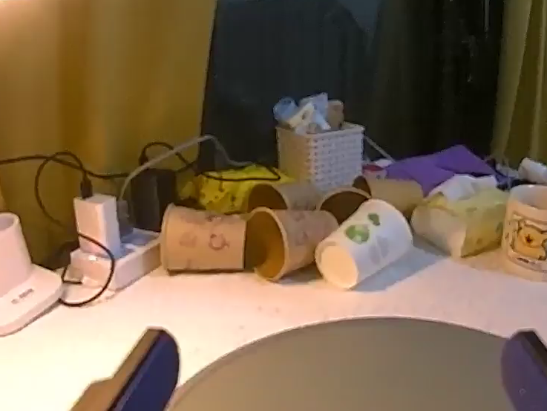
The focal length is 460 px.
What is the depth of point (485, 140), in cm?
122.1
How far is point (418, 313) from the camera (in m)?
0.403
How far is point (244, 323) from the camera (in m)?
0.380
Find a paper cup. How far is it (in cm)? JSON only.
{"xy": [375, 235], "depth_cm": 43.9}
